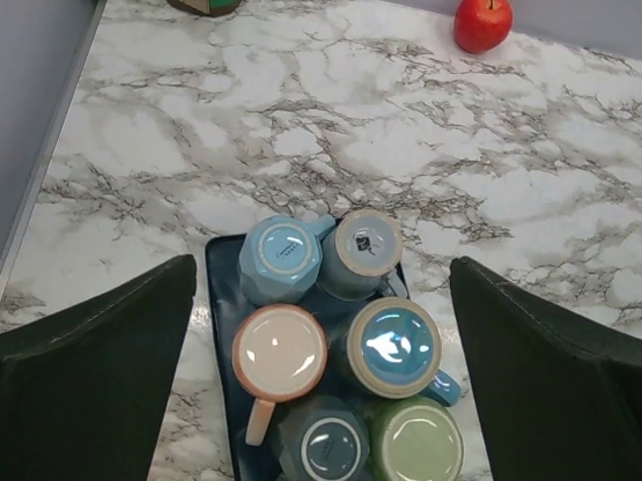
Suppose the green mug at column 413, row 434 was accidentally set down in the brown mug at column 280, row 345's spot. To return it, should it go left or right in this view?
Right
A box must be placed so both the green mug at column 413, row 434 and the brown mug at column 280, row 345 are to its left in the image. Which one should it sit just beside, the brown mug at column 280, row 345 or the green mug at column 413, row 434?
The green mug
